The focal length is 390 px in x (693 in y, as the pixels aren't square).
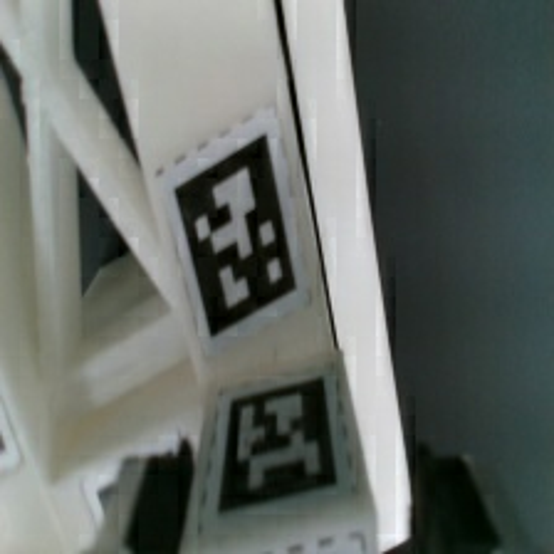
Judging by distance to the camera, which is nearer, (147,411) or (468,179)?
(147,411)

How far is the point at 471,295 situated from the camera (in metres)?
0.192

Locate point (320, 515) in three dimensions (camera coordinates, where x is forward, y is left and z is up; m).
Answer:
(0.061, -0.006, -0.021)

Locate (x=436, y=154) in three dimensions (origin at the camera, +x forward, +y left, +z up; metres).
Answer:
(0.177, -0.070, 0.030)

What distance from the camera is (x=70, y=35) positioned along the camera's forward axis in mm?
89

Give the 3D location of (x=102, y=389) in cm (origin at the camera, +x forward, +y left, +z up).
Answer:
(9.7, 4.4, -1.6)

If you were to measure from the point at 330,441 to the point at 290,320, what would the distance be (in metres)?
0.020

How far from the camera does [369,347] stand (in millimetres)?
168

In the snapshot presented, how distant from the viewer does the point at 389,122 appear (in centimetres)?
17.4

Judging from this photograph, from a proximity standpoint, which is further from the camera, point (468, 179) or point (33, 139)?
point (468, 179)

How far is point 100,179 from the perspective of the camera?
0.285 feet

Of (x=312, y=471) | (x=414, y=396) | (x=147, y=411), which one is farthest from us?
(x=414, y=396)

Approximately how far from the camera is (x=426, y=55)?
16.8cm

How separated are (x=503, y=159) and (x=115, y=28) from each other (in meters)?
0.169

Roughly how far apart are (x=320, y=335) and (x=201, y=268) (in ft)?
0.089

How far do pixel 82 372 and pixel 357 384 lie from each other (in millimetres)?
112

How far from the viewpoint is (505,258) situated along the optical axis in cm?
18.8

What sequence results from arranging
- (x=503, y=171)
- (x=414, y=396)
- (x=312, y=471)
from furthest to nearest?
(x=414, y=396), (x=503, y=171), (x=312, y=471)

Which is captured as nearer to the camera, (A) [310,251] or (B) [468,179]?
(A) [310,251]

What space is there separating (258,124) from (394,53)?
4.40 inches

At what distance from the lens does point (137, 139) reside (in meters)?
0.077

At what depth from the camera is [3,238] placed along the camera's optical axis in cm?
9.2

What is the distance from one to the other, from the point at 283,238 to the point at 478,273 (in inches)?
5.69
